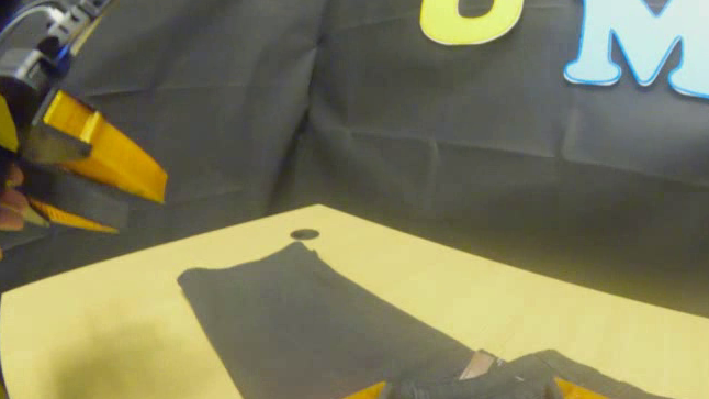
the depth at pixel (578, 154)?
Approx. 0.542 metres
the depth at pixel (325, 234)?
Approx. 0.681 metres
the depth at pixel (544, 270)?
Approx. 0.605 metres
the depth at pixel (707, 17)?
Approx. 0.303 metres
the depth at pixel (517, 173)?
Approx. 0.641 metres
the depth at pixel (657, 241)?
Approx. 0.432 metres
